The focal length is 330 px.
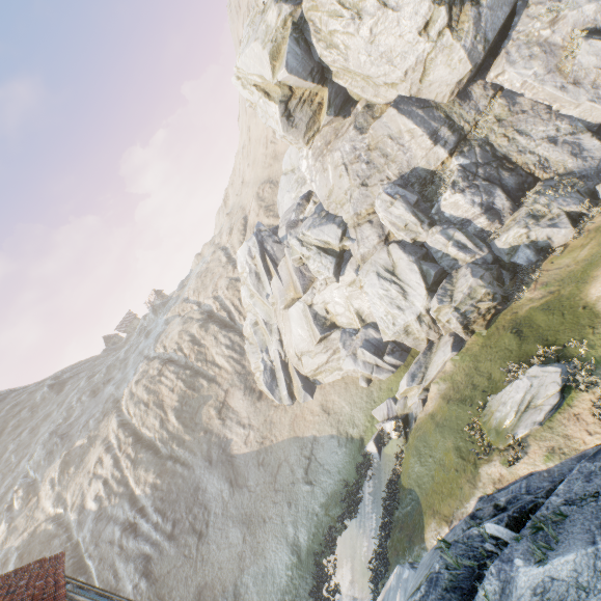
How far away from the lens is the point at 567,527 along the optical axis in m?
3.34

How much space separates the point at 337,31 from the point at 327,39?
1195 mm

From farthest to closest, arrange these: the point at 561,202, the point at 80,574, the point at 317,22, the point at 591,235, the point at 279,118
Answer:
the point at 80,574 > the point at 279,118 > the point at 317,22 > the point at 561,202 > the point at 591,235

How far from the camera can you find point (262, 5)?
23.4 meters

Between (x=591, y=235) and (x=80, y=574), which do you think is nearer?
(x=591, y=235)

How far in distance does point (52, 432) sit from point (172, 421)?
3192 cm

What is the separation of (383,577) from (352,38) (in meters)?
28.5

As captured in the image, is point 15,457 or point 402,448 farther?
point 15,457

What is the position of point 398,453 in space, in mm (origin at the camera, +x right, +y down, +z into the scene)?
(5353, 8402, 18501)

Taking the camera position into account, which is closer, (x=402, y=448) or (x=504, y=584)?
(x=504, y=584)

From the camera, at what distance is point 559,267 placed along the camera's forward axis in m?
15.4

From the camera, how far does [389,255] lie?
881 inches

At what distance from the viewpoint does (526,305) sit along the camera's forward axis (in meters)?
16.0

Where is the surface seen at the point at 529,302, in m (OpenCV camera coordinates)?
(10.79, 0.09, 15.92)

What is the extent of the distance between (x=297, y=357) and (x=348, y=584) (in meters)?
15.5

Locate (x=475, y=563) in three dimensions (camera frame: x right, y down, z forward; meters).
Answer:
(2.19, 3.28, 4.23)

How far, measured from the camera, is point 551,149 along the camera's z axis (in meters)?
17.8

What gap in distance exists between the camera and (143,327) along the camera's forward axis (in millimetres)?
74144

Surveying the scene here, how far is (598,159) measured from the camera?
16732 mm

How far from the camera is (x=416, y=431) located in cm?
1750

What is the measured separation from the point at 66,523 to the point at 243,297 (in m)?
31.1

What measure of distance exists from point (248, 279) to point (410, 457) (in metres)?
22.7

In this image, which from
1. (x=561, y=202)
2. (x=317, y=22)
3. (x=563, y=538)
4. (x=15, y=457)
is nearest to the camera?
(x=563, y=538)
